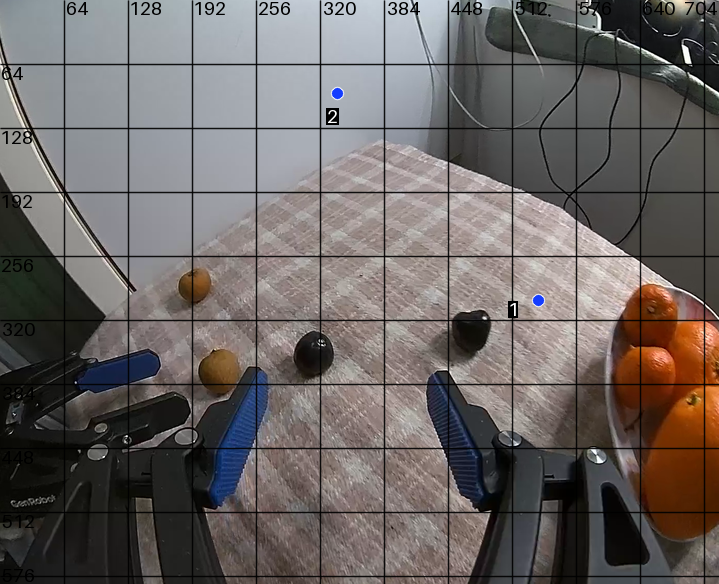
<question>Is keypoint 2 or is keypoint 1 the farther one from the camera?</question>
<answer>keypoint 2</answer>
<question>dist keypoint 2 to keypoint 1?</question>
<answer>318 mm</answer>
